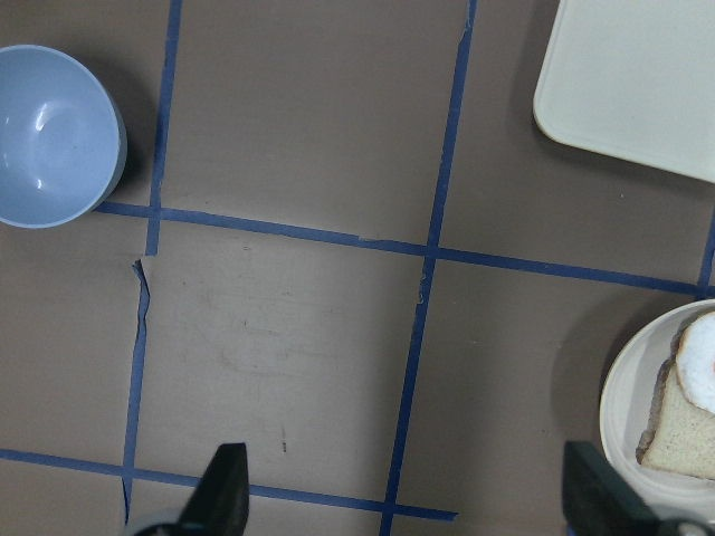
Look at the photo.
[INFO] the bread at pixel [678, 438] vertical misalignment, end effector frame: 12.0 centimeters down
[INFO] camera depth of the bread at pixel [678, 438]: 44.7 centimeters
